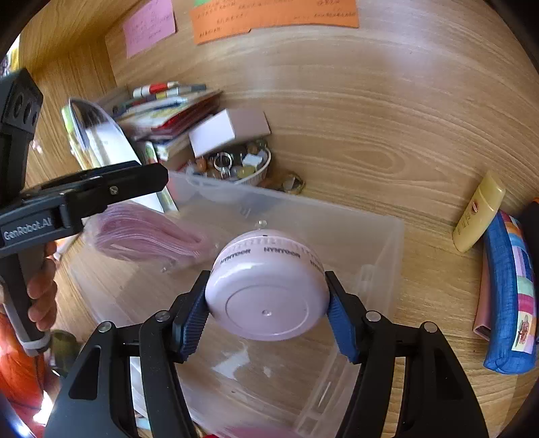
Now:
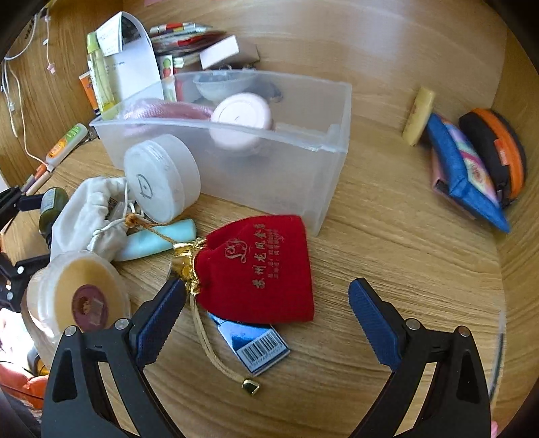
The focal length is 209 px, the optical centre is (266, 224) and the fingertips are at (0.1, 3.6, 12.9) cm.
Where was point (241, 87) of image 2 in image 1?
[248, 187]
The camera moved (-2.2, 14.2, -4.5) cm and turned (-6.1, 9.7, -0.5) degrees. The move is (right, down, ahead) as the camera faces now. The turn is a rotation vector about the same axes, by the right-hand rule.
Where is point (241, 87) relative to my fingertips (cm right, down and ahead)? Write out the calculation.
In image 1: (248, 187)
Lens distortion: too large to triangulate
Depth by eye ≈ 23.6 cm
Right of the camera ≈ -3.3 cm
Down from the camera ≈ -18.5 cm
Offset = (right, down, depth) - fingertips = (-3.3, -18.5, 23.6) - (0.1, 3.6, 12.9) = (-3.4, -22.1, 10.7) cm
Between the fingers? no
